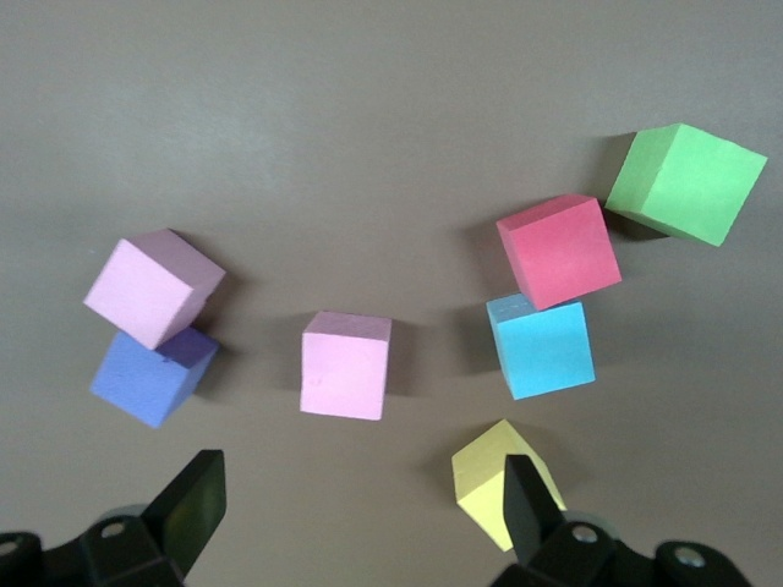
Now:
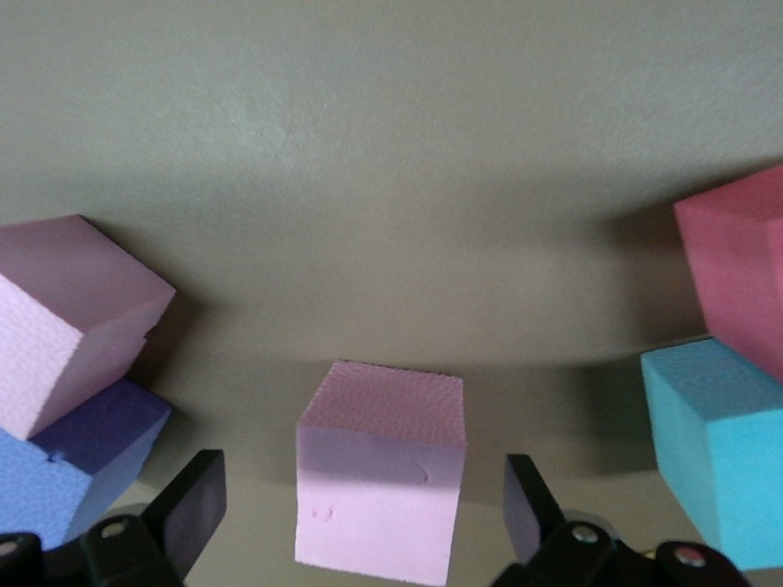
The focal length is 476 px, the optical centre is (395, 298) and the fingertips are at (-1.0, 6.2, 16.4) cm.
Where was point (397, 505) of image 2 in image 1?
[354, 374]
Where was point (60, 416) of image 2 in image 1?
[169, 338]
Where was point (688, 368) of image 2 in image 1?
[503, 305]
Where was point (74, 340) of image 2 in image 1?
[186, 292]
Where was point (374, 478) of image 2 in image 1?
[342, 360]
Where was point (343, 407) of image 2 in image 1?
[325, 326]
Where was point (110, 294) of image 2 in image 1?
[196, 271]
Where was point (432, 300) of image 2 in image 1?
[373, 274]
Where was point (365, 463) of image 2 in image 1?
[338, 351]
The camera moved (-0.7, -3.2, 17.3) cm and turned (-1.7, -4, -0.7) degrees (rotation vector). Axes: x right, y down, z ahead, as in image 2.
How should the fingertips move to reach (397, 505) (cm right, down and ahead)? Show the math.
Match in image 1: (354, 374)
Lens distortion: small
Corrected for the turn = (354, 374) rotated by (1.7, 4, 0.7) degrees = (387, 359)
Shift in y = 359 - 505 = -146 px
Pixels from centre = 359 - 298 = 61 px
Depth = (focal length * move down - pixels from centre * move ahead) / shift = (476 * (-3.2) - 61 * 17.3) / (-146) = (-1523.2 - 1055.3) / (-146) = -2578.5 / (-146) = 17.7 cm
Right of the camera = (x - centre x) * depth / focal length = (397 - 395) * 17.7 / 476 = 0.1 cm
Down from the camera = (y - centre y) * depth / focal length = (505 - 298) * 17.7 / 476 = 7.7 cm
Offset = (right, down, depth) - fingertips = (0.1, 7.7, 17.7) - (-1.0, 6.2, 16.4) = (1.1, 1.5, 1.3) cm
Between the fingers? maybe
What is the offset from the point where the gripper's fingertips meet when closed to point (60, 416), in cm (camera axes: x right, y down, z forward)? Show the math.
Match in image 1: (169, 338)
Lens distortion: small
Corrected for the turn = (169, 338) rotated by (1.7, 4, 0.7) degrees = (208, 320)
Shift in x = 208 - 60 = 148 px
Pixels from centre = 208 - 395 = -187 px
Depth = (focal length * move right - pixels from centre * move ahead) / shift = (476 * (-0.7) - (-187) * 17.3) / 148 = (-333.2 - (-3235.1)) / 148 = 2901.9 / 148 = 19.6 cm
Right of the camera = (x - centre x) * depth / focal length = (60 - 395) * 19.6 / 476 = -13.8 cm
Down from the camera = (y - centre y) * depth / focal length = (416 - 298) * 19.6 / 476 = 4.9 cm
Offset = (right, down, depth) - fingertips = (-13.8, 4.9, 19.6) - (-1.0, 6.2, 16.4) = (-12.8, -1.3, 3.2) cm
Between the fingers? no
